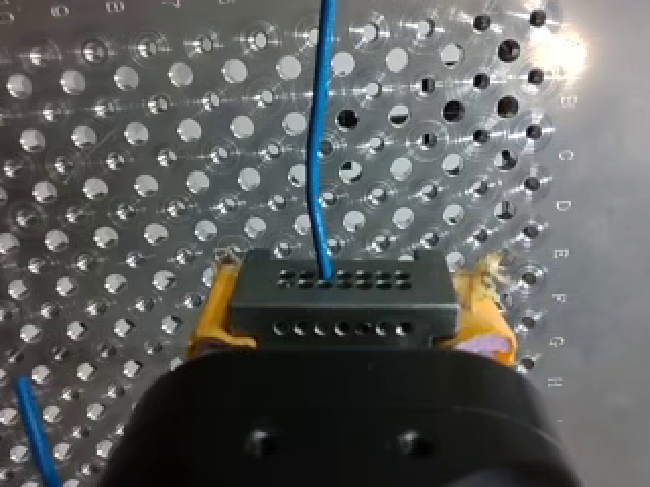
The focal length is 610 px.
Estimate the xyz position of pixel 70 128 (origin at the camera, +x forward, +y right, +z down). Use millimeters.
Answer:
(240, -97, -44)

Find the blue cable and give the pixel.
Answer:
(315,132)

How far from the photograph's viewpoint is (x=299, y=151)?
0.24 metres

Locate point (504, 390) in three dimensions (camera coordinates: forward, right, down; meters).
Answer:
(0.083, 0.025, 0.020)

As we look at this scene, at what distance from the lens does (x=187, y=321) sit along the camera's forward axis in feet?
0.87

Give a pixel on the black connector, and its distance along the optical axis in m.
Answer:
(340,279), 0.129 m

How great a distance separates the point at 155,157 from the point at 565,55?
0.523 ft

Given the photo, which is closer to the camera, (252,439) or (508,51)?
(252,439)

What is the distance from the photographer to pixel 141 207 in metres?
0.25

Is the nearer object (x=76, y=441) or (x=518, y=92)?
(x=518, y=92)

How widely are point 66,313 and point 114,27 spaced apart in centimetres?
11.9

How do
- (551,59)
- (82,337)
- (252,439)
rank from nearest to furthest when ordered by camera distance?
(252,439) → (551,59) → (82,337)

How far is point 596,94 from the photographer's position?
0.23 m

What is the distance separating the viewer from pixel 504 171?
0.783 feet

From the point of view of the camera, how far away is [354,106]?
0.765 ft

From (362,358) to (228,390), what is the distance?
0.065 ft

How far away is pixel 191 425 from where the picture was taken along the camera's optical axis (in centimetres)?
7.7

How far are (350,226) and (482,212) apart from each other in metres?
0.05

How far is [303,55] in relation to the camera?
0.23 meters
